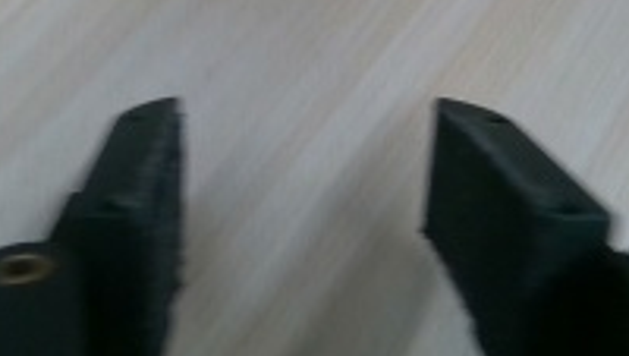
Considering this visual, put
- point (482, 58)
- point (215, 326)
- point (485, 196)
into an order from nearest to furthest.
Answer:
point (485, 196), point (215, 326), point (482, 58)

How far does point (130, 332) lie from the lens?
0.07 m

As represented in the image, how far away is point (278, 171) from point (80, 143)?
0.04 m

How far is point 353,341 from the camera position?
11.4 centimetres

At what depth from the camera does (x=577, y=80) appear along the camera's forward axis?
134mm

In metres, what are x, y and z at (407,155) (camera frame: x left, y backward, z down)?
(-0.016, -0.126, -0.004)

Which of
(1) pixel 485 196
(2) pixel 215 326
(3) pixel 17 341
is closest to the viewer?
(3) pixel 17 341

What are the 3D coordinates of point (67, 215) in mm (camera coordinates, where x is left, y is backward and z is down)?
(26, -70, 4)

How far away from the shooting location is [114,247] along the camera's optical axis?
0.231 ft

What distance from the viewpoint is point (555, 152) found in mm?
128

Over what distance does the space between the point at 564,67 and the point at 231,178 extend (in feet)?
0.22

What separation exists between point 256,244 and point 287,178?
13 millimetres

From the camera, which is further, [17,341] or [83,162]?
[83,162]

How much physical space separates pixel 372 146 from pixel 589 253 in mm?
56

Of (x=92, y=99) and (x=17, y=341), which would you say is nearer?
(x=17, y=341)

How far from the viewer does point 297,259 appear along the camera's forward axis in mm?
117

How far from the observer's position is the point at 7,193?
116 mm

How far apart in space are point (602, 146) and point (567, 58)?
1.9cm

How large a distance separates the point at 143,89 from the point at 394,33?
5.0 centimetres

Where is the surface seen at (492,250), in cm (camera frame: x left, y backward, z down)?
(-2.0, -8.3, 0.8)

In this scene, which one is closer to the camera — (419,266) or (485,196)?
(485,196)

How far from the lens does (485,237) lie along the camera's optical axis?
84 millimetres

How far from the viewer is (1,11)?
12.7 cm
